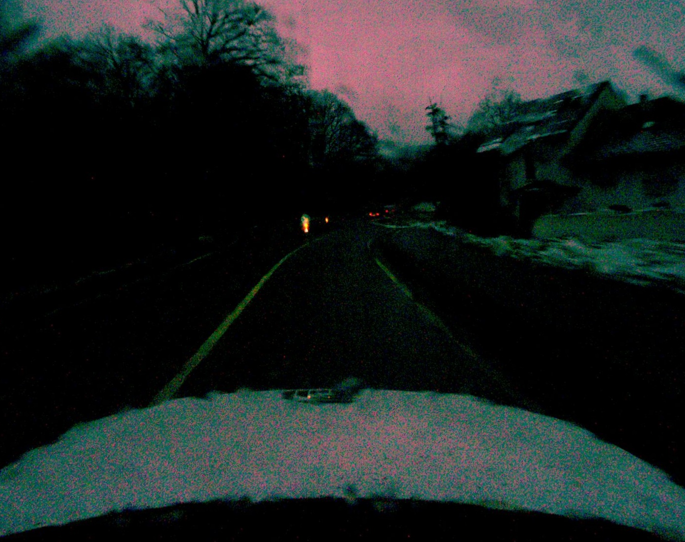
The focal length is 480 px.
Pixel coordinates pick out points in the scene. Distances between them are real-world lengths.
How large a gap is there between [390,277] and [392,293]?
2.63 m

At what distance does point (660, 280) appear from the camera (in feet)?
27.5

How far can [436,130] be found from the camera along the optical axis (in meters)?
58.2

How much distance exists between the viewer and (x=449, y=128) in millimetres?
58210

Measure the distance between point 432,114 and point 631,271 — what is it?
5114 centimetres

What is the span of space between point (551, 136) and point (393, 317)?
32.7 meters

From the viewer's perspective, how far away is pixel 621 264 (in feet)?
35.8

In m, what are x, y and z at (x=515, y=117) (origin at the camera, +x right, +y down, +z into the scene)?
(15.12, -13.01, 40.35)

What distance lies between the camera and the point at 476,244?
16863 millimetres

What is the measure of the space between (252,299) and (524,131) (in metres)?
35.1

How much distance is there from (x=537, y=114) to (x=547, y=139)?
5453mm

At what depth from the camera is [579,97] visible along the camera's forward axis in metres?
37.1

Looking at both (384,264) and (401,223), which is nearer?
(384,264)

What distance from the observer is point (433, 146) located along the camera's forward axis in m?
58.6

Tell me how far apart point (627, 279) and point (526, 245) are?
7435 millimetres

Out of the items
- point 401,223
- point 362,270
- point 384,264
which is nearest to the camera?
point 362,270

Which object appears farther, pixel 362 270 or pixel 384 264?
pixel 384 264

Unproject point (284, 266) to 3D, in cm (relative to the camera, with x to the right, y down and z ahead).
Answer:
(-163, -18, 1396)

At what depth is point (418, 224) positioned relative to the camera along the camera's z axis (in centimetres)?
4552

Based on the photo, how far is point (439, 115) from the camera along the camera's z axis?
187 feet

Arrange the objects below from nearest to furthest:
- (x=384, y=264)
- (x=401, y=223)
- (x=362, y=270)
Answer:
(x=362, y=270), (x=384, y=264), (x=401, y=223)

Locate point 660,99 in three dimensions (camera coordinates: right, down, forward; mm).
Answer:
(22688, -12085, 33742)
